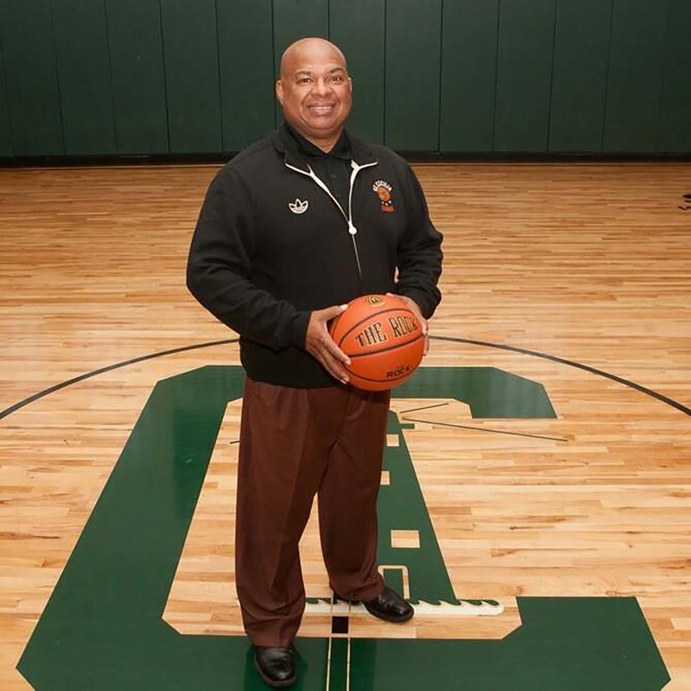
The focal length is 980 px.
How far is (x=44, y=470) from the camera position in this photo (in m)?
4.15

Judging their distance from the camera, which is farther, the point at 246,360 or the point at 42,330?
the point at 42,330

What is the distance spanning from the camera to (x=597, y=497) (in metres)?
3.91

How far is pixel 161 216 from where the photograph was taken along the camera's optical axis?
386 inches

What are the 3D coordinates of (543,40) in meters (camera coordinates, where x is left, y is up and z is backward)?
(-2.53, 3.90, -12.57)

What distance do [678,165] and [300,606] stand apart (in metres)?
11.3

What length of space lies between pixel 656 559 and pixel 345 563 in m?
1.19

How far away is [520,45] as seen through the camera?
41.3ft

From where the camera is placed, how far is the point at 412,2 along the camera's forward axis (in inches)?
492

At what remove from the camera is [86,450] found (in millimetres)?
4344

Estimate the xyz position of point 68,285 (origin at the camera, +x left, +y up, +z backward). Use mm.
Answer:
(2031, 441, -7207)

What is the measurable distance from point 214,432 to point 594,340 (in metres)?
2.49

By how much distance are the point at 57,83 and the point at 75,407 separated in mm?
9040

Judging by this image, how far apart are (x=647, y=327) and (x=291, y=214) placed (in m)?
4.16

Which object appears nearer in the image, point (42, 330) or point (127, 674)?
point (127, 674)

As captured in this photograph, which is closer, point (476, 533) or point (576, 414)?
point (476, 533)

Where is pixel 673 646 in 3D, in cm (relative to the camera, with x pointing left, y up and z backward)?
(-98, -90, -294)

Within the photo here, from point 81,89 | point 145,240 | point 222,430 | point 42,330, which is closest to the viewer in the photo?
point 222,430

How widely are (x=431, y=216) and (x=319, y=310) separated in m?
7.11

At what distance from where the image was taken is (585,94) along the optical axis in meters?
12.7

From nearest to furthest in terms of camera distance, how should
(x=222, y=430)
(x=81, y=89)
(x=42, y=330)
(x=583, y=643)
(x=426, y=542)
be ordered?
(x=583, y=643), (x=426, y=542), (x=222, y=430), (x=42, y=330), (x=81, y=89)

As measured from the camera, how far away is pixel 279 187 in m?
2.45

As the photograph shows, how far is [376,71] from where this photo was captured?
42.0 ft
